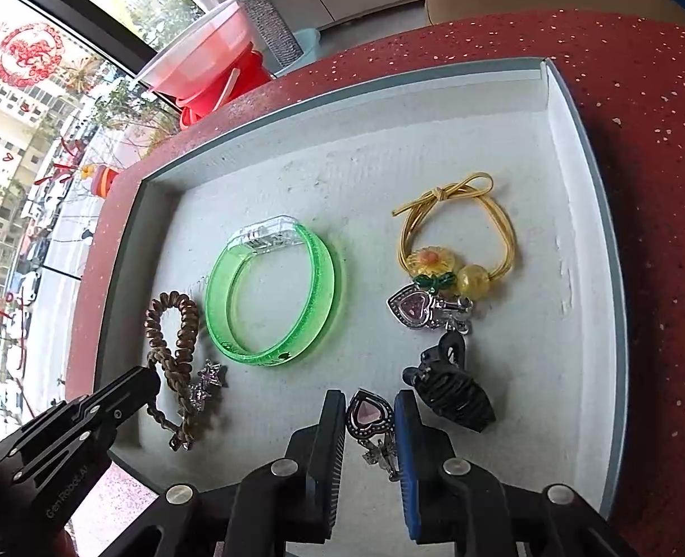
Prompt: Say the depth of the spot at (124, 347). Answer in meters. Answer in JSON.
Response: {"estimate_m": 0.220}

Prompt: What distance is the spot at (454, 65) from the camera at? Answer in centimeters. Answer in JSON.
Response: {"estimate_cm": 13.2}

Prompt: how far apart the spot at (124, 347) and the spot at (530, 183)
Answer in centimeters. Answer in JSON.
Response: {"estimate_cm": 27.8}

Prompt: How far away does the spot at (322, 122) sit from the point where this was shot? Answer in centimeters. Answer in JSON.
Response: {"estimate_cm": 18.0}

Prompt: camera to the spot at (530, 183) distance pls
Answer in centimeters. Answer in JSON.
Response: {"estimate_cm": 13.2}

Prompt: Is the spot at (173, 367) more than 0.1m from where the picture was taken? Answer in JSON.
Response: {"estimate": true}

